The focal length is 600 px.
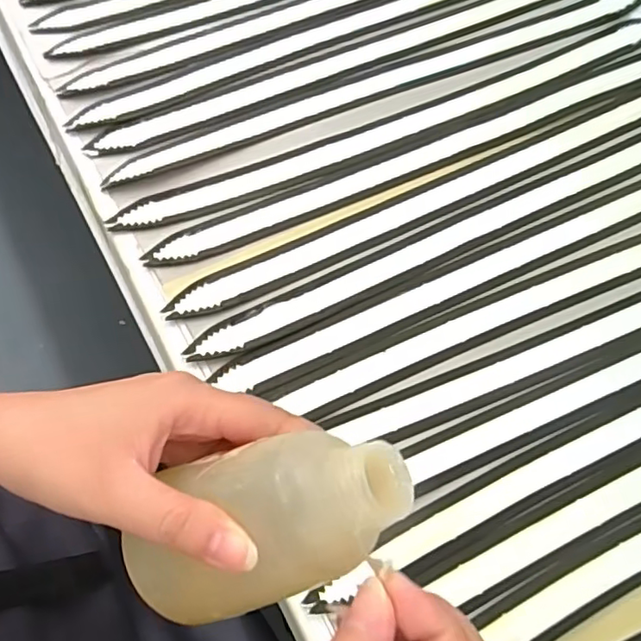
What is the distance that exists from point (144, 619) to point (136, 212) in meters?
0.336

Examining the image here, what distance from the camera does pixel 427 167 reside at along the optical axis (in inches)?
22.48

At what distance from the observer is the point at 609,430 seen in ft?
1.534

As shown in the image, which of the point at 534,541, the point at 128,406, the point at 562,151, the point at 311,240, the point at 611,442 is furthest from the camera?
the point at 562,151

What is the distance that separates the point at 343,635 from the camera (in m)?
0.174

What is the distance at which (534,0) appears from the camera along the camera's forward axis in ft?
2.251

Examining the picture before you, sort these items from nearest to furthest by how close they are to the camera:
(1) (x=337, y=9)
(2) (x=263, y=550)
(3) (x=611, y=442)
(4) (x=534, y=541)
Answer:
(2) (x=263, y=550) → (4) (x=534, y=541) → (3) (x=611, y=442) → (1) (x=337, y=9)

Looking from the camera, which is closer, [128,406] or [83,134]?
[128,406]

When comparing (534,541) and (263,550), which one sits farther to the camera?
(534,541)

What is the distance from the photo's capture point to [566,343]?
50.2cm

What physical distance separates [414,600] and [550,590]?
0.274 meters

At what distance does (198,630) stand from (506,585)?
22.9cm

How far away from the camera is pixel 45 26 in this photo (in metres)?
0.596

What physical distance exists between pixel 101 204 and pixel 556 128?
411 millimetres

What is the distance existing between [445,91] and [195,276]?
305 mm

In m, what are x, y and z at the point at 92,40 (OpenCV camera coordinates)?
(-0.225, -0.267, 0.596)

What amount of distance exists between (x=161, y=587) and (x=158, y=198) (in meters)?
0.371

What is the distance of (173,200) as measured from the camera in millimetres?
521

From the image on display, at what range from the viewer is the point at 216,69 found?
0.596 metres

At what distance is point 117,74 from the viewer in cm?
58.0

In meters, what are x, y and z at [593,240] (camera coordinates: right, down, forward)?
(0.222, -0.061, 0.552)

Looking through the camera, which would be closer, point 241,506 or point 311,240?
point 241,506

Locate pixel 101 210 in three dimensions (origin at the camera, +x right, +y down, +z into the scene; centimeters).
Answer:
(-19.1, -9.3, 51.0)
